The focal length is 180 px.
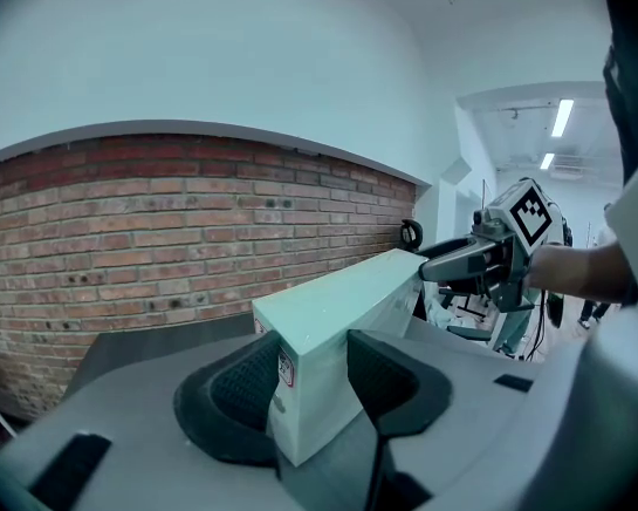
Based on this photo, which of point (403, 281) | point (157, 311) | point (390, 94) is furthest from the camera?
point (390, 94)

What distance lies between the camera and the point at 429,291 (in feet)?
4.161

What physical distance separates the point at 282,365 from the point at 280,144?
0.757 meters

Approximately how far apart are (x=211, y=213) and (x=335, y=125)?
58.3 centimetres

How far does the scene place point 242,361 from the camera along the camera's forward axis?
6.7 centimetres

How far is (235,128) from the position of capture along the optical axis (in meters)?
0.436

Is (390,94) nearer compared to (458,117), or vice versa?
(390,94)

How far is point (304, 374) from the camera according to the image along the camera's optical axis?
0.292 feet

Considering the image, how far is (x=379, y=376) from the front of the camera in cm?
7.0

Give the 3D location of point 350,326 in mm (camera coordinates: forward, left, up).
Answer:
(104, -19, -43)

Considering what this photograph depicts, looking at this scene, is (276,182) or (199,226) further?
(276,182)

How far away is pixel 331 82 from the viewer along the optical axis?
54.5 centimetres

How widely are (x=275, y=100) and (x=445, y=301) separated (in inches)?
65.15

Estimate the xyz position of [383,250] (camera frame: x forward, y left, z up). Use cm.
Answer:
(113.9, -42.6, 3.2)

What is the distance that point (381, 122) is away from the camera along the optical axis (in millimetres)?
736

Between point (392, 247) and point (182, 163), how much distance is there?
125.2cm

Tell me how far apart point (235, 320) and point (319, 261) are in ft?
1.486

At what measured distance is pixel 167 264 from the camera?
1.634 feet

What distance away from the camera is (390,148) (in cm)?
80.7

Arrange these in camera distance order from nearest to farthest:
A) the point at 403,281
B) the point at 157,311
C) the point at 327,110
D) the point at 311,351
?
the point at 311,351 < the point at 403,281 < the point at 157,311 < the point at 327,110

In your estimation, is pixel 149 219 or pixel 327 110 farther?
pixel 327 110

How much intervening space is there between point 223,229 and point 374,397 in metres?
0.657

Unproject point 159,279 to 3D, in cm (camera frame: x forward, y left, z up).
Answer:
(48.8, 55.2, -9.2)
